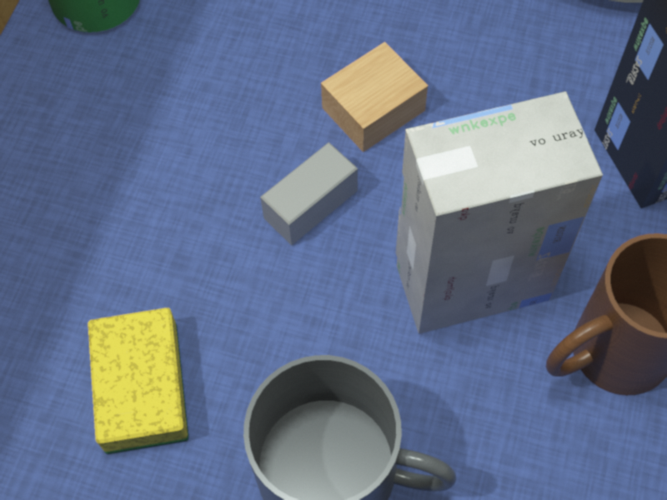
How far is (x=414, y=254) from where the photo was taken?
2.161 ft

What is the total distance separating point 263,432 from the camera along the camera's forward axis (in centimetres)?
66.9

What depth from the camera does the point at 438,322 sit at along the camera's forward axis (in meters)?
0.709

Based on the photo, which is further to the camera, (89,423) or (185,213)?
(185,213)

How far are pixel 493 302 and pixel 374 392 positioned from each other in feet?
0.384

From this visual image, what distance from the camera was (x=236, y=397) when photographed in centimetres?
70.3

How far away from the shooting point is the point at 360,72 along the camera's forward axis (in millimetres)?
778

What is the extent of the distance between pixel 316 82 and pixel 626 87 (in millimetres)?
237

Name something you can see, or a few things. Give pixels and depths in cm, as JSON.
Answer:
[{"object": "box", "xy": [491, 209], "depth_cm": 57.6}, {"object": "sponge", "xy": [137, 381], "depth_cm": 67.8}]

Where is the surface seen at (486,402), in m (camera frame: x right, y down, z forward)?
(0.102, 0.102, 0.698)

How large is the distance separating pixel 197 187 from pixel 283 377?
20.1 centimetres

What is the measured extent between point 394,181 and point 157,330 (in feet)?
0.687

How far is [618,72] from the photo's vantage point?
28.40 inches

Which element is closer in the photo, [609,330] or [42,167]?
[609,330]

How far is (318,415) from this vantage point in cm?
69.2

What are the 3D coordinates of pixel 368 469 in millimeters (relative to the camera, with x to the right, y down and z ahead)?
(22, 142, 675)

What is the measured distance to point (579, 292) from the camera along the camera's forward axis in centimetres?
73.2

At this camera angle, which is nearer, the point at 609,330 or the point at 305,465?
the point at 609,330
